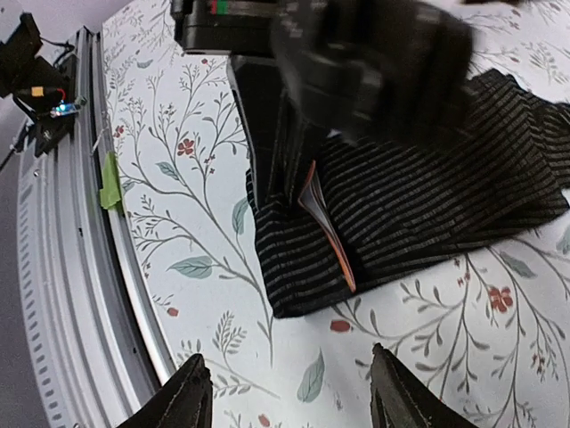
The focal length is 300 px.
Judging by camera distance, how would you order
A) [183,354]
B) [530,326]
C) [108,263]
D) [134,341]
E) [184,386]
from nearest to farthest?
[184,386] → [530,326] → [183,354] → [134,341] → [108,263]

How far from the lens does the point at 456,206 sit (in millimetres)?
140

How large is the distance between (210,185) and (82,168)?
0.529 feet

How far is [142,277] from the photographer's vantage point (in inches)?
8.37

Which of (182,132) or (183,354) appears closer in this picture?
(183,354)

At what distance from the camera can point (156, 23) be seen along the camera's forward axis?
31.7cm

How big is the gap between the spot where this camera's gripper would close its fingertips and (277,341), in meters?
0.067

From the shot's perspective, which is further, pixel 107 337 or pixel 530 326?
pixel 107 337

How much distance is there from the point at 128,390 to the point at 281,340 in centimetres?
12.0

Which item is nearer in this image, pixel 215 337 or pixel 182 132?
pixel 215 337

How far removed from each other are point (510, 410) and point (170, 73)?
14.64 inches

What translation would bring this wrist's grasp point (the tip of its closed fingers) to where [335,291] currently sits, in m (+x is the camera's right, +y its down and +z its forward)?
(0.021, -0.016, 0.041)

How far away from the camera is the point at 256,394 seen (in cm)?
14.9

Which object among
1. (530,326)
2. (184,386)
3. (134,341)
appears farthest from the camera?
(134,341)

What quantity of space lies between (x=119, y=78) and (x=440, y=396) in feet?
1.321

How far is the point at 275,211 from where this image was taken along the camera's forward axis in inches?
5.68

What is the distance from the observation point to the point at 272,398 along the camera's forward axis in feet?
0.480

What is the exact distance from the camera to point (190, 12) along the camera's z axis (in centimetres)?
9.0

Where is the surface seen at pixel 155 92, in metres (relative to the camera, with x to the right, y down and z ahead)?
(-0.126, -0.114, 0.258)

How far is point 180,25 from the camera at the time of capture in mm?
96

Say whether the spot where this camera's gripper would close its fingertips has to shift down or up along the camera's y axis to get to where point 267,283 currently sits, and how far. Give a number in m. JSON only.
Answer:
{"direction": "up", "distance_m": 0.019}

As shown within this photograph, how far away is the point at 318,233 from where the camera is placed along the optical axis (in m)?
0.144

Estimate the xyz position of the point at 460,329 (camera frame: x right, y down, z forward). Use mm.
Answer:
(92, 62, 134)

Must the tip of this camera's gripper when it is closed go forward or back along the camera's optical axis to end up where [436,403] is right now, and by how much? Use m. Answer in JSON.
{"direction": "back", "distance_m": 0.036}

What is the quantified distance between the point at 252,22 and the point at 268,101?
31 millimetres

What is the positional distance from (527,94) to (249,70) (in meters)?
0.175

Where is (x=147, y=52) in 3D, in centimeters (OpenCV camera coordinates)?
(-16.0, -18.4, 29.3)
